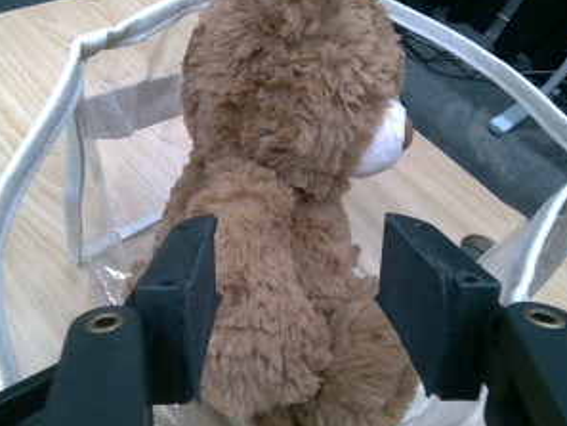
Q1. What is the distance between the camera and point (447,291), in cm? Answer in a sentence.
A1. The image puts point (447,291) at a depth of 7.5 cm.

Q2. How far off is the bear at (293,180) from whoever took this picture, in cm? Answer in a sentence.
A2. The bear at (293,180) sits 19.5 cm from the camera.

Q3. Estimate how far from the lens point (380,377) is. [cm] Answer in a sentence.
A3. Along the camera's viewing axis, point (380,377) is 16.2 cm out.

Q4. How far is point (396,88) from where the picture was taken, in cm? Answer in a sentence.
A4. The range from the camera to point (396,88) is 21.3 cm.

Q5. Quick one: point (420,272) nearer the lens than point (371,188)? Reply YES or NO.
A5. YES

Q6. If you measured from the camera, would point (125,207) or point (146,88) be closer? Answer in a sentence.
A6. Checking point (125,207) against point (146,88), the one with less depth is point (146,88).

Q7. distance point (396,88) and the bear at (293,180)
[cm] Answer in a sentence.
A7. A straight line from point (396,88) to the bear at (293,180) would be 7.3 cm long.

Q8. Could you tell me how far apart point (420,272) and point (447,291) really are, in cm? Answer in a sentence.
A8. Measured in 3D, the distance from point (420,272) to point (447,291) is 0.9 cm.

